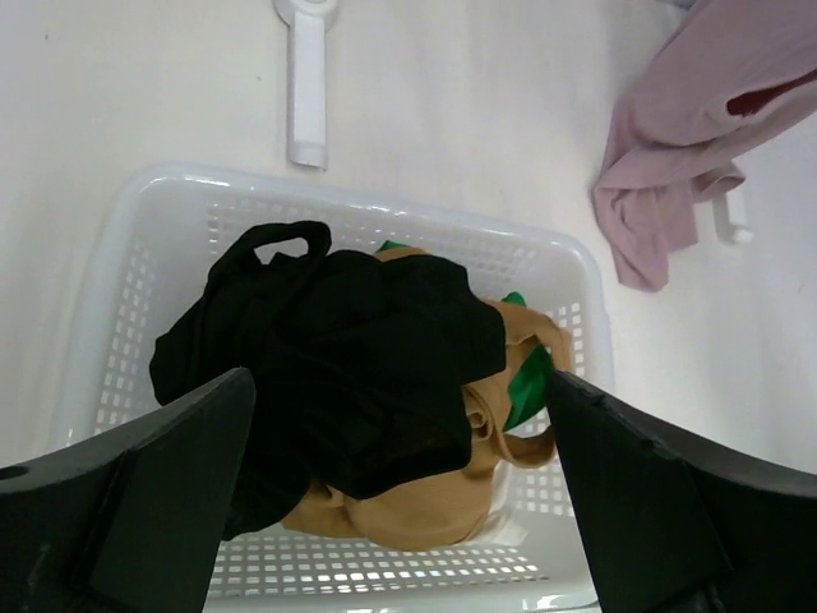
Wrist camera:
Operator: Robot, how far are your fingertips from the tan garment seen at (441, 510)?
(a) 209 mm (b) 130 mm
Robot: a
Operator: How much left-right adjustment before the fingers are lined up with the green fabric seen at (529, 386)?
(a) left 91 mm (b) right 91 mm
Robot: b
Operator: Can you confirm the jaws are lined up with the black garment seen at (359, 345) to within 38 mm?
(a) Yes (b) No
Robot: b
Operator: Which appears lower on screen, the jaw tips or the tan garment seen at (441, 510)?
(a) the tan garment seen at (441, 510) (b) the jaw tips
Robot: a
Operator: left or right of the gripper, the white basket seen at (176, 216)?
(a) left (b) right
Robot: a
